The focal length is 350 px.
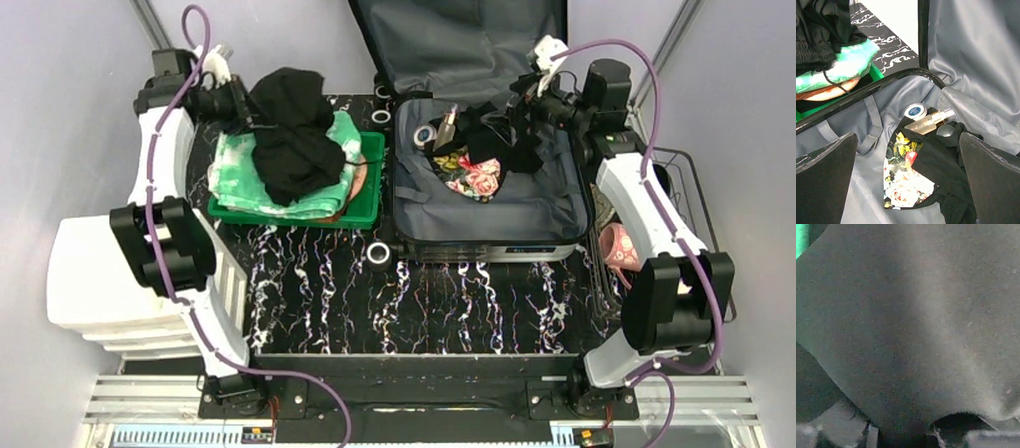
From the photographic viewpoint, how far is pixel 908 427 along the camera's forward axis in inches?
3.11

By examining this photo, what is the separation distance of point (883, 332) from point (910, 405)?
0.02m

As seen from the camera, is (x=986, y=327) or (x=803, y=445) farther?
(x=986, y=327)

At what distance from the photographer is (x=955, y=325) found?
85mm

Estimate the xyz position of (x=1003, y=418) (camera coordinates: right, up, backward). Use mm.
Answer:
(23, -20, -88)

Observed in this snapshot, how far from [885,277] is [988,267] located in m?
0.03

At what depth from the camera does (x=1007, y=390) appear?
90 mm

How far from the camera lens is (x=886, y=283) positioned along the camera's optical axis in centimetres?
8.7

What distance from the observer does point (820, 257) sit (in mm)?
99

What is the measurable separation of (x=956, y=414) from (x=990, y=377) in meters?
0.01

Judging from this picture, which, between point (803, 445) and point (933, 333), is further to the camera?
point (933, 333)

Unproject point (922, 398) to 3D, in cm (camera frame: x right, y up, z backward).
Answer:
(0.3, -1.4, -8.0)

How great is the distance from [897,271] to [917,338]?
0.02 metres

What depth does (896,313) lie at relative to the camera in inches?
3.32

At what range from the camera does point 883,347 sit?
0.277 ft

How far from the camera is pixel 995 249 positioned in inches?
3.59

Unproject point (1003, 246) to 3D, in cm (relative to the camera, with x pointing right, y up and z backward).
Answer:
(2.5, 2.4, -9.2)

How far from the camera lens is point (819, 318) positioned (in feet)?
0.32

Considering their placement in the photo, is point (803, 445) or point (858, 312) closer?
point (803, 445)

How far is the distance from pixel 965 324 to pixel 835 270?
0.04m

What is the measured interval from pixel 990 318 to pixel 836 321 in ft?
0.13
